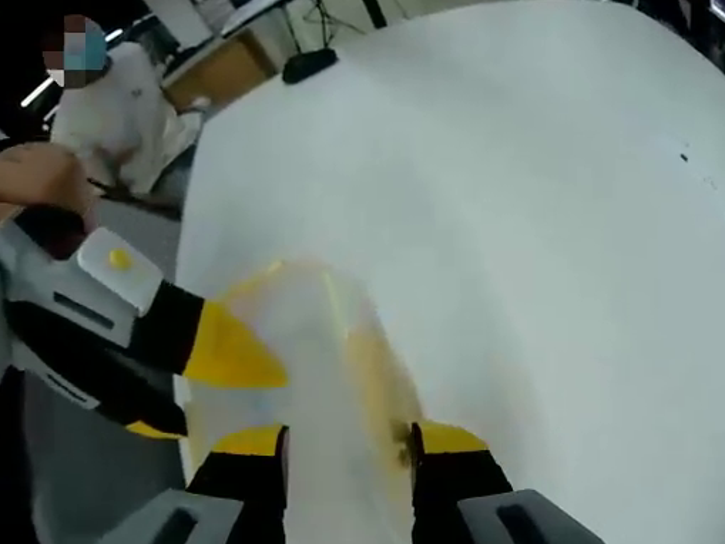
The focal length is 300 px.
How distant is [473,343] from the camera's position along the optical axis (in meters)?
0.179

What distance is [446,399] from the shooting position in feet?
0.560

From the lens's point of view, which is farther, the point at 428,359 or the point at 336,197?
the point at 336,197

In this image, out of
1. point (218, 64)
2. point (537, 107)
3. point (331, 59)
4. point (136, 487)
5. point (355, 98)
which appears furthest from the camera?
point (218, 64)

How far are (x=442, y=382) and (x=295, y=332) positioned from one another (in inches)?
4.56

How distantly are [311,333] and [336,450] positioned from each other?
8.9cm

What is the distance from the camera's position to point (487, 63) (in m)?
0.296

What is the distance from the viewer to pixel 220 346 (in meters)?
0.100

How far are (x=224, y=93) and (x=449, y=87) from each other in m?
1.830

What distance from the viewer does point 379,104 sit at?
0.317m

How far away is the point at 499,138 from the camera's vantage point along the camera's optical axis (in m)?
0.239

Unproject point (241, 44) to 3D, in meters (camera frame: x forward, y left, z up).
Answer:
(1.337, 0.706, 1.394)

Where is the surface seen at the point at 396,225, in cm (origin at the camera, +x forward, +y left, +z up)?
(23.6, -2.7, 3.7)

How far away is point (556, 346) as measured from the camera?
0.159m

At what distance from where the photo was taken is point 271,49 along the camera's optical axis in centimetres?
147.9

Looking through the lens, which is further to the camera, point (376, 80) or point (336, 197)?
point (376, 80)

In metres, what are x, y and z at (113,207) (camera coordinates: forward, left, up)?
(0.294, 0.329, 0.091)

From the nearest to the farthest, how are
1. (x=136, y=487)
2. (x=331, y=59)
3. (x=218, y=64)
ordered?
(x=136, y=487) < (x=331, y=59) < (x=218, y=64)

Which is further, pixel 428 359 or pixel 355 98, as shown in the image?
pixel 355 98

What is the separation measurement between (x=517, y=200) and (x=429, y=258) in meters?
0.087

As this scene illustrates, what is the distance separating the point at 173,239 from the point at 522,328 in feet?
1.346

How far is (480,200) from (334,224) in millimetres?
125

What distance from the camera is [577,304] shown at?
164 mm
